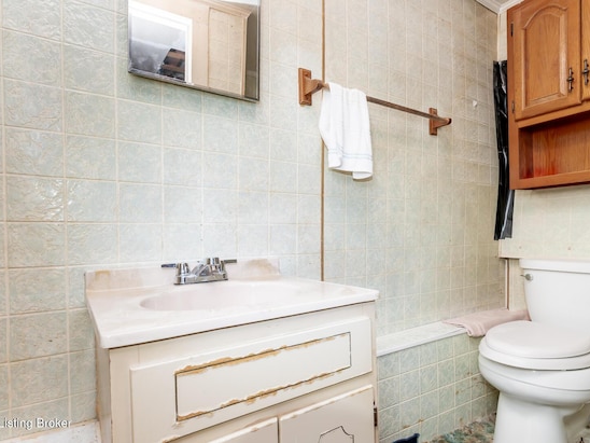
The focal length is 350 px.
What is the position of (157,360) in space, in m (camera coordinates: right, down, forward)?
(-0.23, 0.24, 0.60)

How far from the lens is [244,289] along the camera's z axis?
3.54ft

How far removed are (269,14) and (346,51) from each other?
37 centimetres

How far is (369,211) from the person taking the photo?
1.53 m

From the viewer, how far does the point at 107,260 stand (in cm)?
98

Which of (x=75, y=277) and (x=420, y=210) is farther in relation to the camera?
(x=420, y=210)

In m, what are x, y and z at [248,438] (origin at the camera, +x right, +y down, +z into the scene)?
(-0.09, 0.42, 0.68)

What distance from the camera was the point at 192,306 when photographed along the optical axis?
1004 millimetres

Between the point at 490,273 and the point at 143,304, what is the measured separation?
186cm

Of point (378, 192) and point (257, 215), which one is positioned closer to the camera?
point (257, 215)

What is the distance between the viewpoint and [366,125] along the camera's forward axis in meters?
1.38

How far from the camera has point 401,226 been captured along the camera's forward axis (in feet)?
5.34

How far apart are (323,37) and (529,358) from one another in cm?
140

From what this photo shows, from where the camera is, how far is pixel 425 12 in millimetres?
1734

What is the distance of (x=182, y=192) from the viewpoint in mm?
1087

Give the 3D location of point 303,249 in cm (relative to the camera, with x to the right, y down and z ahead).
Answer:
(3, 11, 134)

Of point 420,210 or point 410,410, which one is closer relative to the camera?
point 410,410

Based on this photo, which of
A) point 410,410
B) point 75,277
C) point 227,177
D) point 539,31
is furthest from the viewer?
point 539,31

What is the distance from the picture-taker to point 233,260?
1.16 metres

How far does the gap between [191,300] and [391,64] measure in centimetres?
135

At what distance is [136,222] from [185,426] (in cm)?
60

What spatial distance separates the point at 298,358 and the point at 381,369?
732 mm

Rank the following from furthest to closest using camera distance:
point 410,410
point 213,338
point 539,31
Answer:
point 539,31
point 410,410
point 213,338
